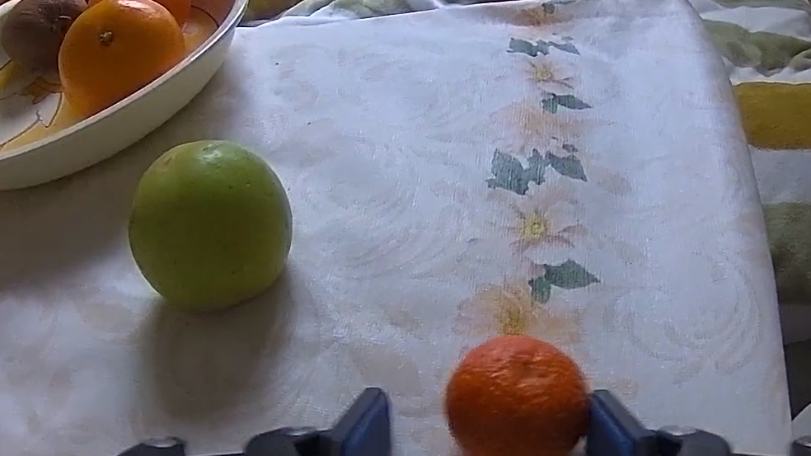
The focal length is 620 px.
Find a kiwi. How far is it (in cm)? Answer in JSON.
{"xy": [37, 23], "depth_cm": 24.5}
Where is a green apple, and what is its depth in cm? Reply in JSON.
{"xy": [211, 213], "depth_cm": 16.0}
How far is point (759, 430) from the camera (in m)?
0.151
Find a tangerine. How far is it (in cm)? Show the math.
Location: (518, 399)
Edge pixels: (444, 406), (588, 406)
Span in the image = 588 - 444 = 144 px
Physical span ≈ 3.1 cm
Distance from the camera = focal length · physical span / span in the image = 620 · 3.1 / 144 = 13.3 cm
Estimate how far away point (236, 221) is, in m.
0.164
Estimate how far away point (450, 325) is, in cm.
18.6
